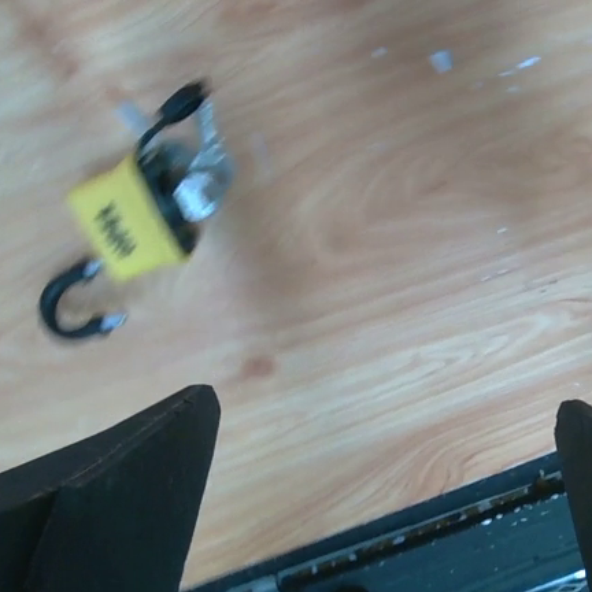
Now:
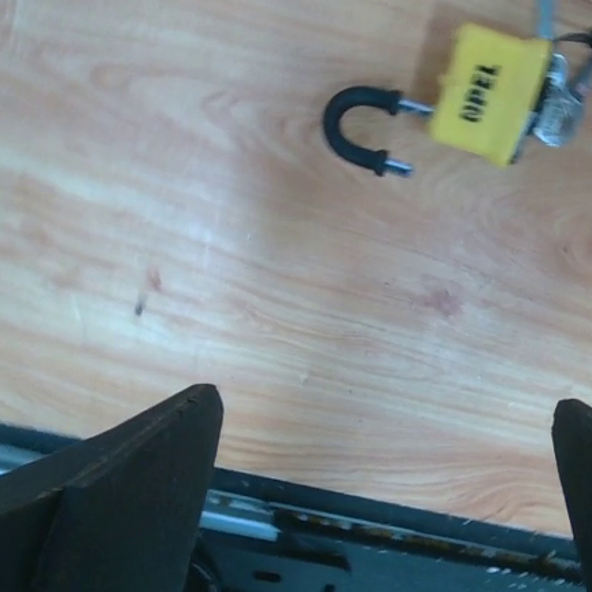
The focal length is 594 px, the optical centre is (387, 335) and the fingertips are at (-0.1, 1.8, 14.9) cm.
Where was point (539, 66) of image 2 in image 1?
[132, 180]
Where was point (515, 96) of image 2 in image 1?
[138, 212]
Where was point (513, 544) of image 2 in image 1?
[500, 487]
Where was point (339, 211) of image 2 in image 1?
[124, 363]
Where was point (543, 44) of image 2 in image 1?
[125, 162]
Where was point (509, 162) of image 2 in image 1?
[183, 254]
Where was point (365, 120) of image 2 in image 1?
[82, 294]
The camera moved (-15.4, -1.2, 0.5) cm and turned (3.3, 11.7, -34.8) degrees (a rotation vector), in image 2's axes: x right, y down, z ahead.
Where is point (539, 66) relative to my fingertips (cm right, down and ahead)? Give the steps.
In image 1: (132, 180)
Lens distortion: small
Corrected for the turn = (132, 180) rotated by (-3.3, -11.7, 34.8) degrees = (129, 39)
Parallax in x = 129 - 539 = -410 px
Pixels from centre = 129 - 387 = -258 px
Depth = (focal length * move right - pixels from centre * move ahead) / parallax = (594 * (-15.4) - (-258) * 0.5) / (-410) = (-9147.6 - (-129)) / (-410) = -9018.6 / (-410) = 22.0 cm
Right of the camera = (x - centre x) * depth / focal length = (539 - 387) * 22.0 / 594 = 5.6 cm
Down from the camera = (y - centre y) * depth / focal length = (66 - 335) * 22.0 / 594 = -10.0 cm
From the fingertips = (right, down, depth) - fingertips = (5.6, -10.0, 22.0) - (-0.1, 1.8, 14.9) = (5.7, -11.8, 7.1) cm
Between the fingers? no
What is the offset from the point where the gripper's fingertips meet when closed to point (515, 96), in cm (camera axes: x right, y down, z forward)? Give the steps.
In image 1: (138, 212)
Lens distortion: small
Corrected for the turn = (138, 212) rotated by (-3.3, -11.7, 34.8) degrees = (114, 69)
Parallax in x = 114 - 515 = -401 px
Pixels from centre = 114 - 387 = -273 px
Depth = (focal length * move right - pixels from centre * move ahead) / parallax = (594 * (-15.4) - (-273) * 0.5) / (-401) = (-9147.6 - (-136.5)) / (-401) = -9011.1 / (-401) = 22.5 cm
Right of the camera = (x - centre x) * depth / focal length = (515 - 387) * 22.5 / 594 = 4.8 cm
Down from the camera = (y - centre y) * depth / focal length = (96 - 335) * 22.5 / 594 = -9.1 cm
From the fingertips = (right, down, depth) - fingertips = (4.8, -9.1, 22.5) - (-0.1, 1.8, 14.9) = (4.9, -10.9, 7.6) cm
Between the fingers? no
